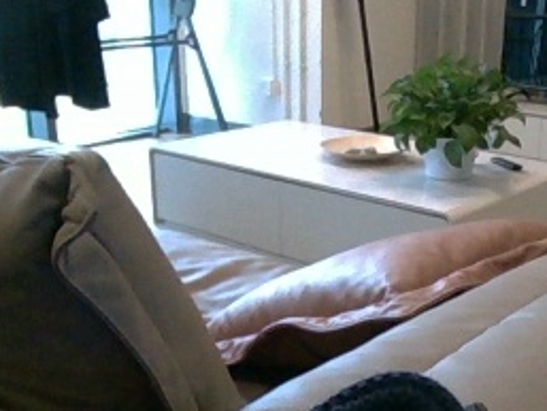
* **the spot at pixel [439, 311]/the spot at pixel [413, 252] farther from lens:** the spot at pixel [413, 252]
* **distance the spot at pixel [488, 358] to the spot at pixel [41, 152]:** 364 millimeters
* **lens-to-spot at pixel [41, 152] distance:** 602 millimeters
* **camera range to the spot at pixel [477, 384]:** 607 millimeters
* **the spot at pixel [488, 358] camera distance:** 647 millimeters
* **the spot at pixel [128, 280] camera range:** 624 millimeters
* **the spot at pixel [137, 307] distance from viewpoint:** 624 millimeters
